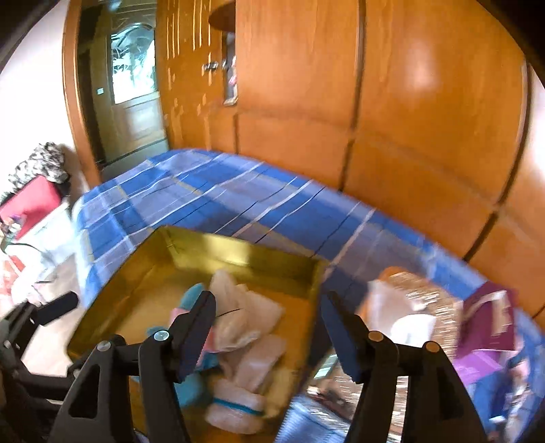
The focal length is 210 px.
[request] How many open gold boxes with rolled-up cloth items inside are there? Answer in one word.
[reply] One
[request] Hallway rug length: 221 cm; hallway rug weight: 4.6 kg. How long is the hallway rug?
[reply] The hallway rug is 221 cm long.
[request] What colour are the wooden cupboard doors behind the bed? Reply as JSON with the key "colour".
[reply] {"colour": "brown"}
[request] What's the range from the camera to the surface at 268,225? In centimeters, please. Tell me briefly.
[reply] 40.0 cm, roughly.
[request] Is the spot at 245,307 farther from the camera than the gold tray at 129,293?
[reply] no
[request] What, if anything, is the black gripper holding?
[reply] The gripper isn't holding anything.
